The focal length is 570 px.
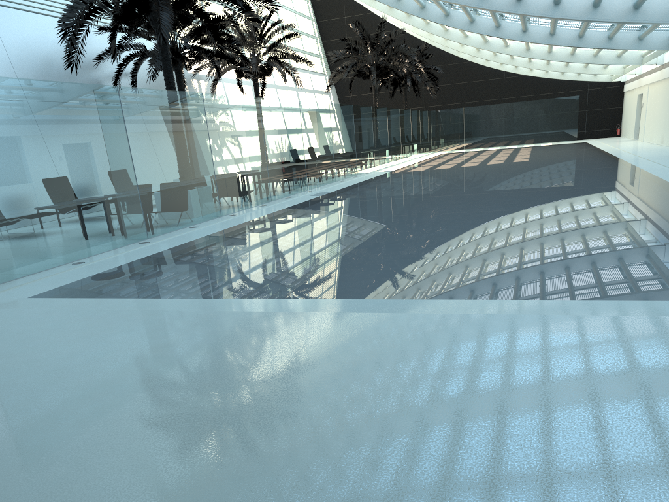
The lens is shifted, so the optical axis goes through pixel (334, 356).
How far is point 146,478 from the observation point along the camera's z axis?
9.16 ft

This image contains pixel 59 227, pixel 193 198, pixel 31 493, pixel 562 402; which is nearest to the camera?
pixel 31 493

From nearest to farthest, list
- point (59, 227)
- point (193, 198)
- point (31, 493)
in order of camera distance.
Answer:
1. point (31, 493)
2. point (59, 227)
3. point (193, 198)

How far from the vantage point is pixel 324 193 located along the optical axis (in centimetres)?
1708

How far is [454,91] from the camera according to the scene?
38.6 m

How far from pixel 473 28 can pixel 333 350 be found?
2099 centimetres

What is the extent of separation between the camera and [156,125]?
1093cm

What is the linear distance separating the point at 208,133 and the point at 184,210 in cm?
207

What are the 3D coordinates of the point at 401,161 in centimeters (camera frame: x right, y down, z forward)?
(360, -1049, 3061)

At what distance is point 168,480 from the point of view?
276cm

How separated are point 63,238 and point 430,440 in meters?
7.94

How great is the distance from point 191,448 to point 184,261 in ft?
19.8

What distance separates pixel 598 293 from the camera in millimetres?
5173

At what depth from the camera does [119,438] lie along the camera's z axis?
3214 millimetres

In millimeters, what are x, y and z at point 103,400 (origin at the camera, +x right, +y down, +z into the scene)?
(-1517, 284, 3741)

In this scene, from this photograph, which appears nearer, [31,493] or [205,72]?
[31,493]

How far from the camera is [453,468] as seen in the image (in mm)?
2637

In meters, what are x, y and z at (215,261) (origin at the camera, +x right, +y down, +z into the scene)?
(-1.74, -1.40, 8.33)

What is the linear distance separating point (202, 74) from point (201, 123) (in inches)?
574

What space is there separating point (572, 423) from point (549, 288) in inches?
112

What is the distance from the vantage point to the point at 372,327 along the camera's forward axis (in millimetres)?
4668

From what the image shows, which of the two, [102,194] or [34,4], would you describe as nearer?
[102,194]

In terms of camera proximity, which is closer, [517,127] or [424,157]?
[424,157]
